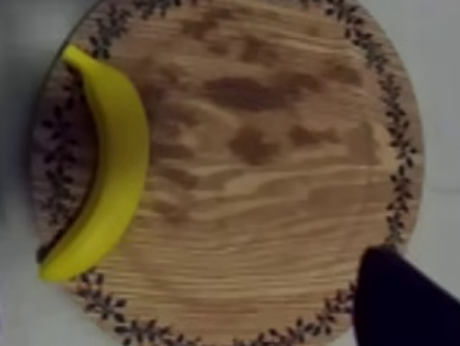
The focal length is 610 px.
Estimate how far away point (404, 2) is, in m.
0.48
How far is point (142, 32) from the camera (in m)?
0.41
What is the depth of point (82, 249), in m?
0.36
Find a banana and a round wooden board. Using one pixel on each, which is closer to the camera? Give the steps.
Banana: at (96, 231), depth ≈ 36.0 cm
Round wooden board: at (256, 57), depth ≈ 43.7 cm
Compare the depths: 36.0 < 43.7
Closer to the camera: banana
